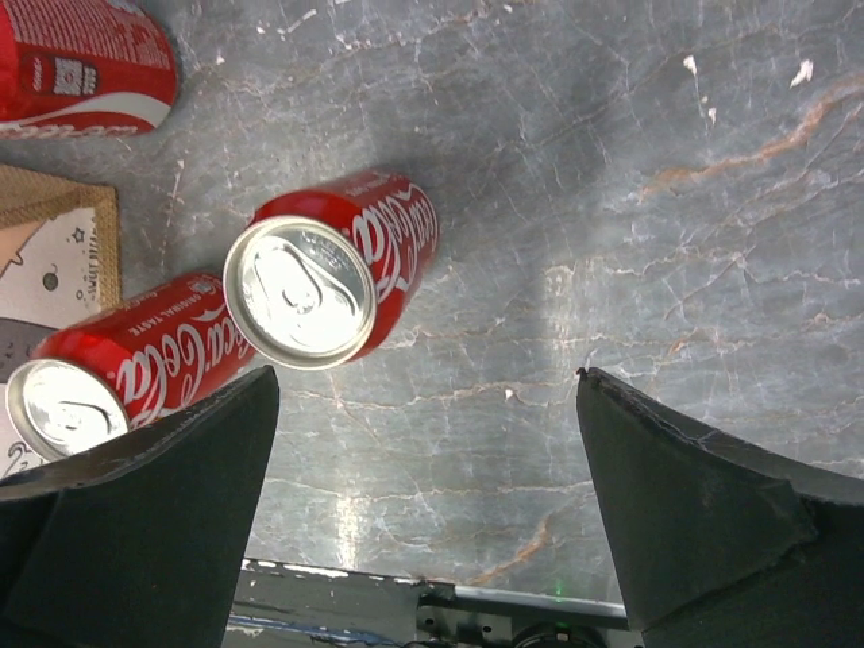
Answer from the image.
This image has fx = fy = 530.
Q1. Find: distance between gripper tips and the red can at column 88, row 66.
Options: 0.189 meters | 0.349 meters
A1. 0.189 meters

